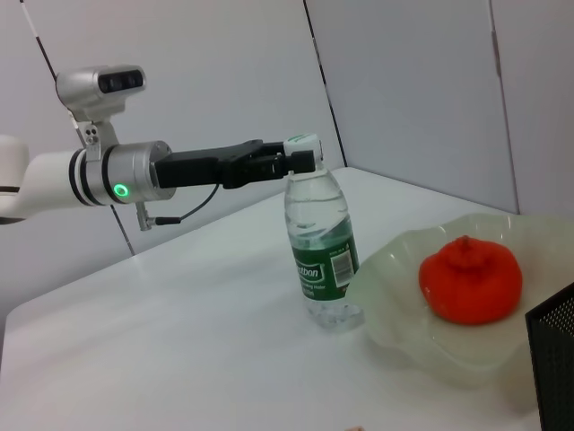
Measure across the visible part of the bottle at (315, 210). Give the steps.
Real size: about 18.8 cm
Edges: (299, 135), (340, 328)
Size in pixels = sqrt((340 - 299)^2 + (328 - 135)^2) = 197 px
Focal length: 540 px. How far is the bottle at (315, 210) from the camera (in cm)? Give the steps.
Depth = focal length * real size / size in pixels = 540 * 18.8 / 197 = 51.5 cm
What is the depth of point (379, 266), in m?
0.522
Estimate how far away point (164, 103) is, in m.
0.839
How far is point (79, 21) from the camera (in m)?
0.761
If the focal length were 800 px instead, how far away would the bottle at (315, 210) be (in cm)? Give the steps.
Depth = focal length * real size / size in pixels = 800 * 18.8 / 197 = 76.3 cm
